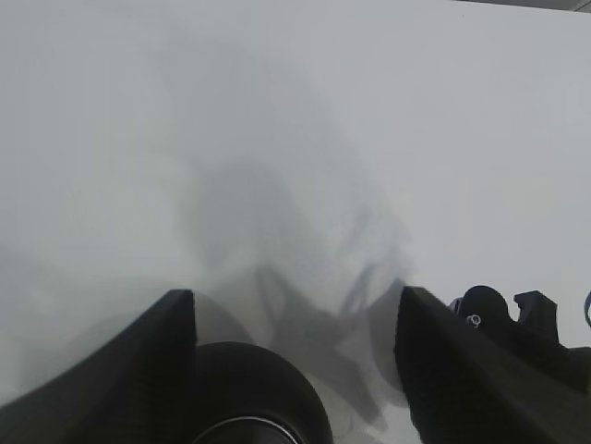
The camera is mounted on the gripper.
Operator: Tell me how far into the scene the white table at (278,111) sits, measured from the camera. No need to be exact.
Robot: About 386 mm
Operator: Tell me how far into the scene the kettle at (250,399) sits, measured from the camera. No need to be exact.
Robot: About 254 mm
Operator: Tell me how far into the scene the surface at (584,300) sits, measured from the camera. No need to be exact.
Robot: About 462 mm
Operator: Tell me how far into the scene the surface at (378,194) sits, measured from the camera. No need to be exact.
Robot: About 404 mm
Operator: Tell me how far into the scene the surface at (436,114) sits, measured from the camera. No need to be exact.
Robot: About 442 mm
